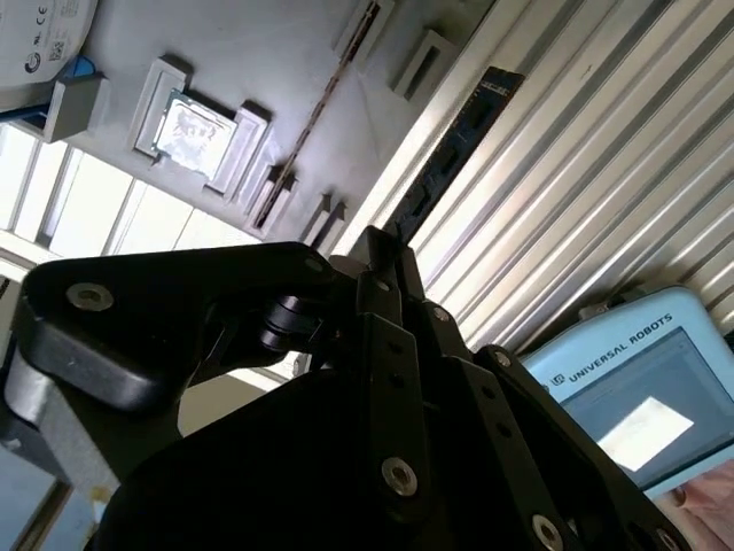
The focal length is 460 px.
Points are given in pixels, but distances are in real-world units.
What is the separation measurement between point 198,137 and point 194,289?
0.641ft

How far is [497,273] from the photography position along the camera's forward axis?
1.058ft

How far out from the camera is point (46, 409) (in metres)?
0.068

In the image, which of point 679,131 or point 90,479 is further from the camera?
point 679,131

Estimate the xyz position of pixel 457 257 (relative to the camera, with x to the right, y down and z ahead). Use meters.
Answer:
(0.063, -0.012, 0.315)

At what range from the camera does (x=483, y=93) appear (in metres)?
0.130

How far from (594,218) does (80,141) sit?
12.79 inches

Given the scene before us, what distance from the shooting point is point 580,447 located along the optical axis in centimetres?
9.1

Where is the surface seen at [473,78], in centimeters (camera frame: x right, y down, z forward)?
(6.2, -11.2, 25.9)

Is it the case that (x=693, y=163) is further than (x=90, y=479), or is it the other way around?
(x=693, y=163)

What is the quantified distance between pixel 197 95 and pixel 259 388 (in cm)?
22.5

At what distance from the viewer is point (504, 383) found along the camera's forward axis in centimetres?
10.7

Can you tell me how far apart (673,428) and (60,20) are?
0.482 m

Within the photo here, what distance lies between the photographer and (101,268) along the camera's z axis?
0.076 metres

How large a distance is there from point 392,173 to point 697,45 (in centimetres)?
18.6

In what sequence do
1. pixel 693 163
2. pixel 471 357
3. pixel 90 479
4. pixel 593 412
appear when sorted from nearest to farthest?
pixel 90 479 < pixel 471 357 < pixel 693 163 < pixel 593 412

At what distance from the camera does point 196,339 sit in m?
0.075

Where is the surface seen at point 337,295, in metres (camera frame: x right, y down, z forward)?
(-0.007, 0.005, 0.110)

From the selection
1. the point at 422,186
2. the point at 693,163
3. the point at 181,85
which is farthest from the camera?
the point at 693,163

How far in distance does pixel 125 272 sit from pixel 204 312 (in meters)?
0.015

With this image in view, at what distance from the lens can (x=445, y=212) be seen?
11.73 inches

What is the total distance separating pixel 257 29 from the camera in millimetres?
236

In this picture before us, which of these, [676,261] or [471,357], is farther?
[676,261]
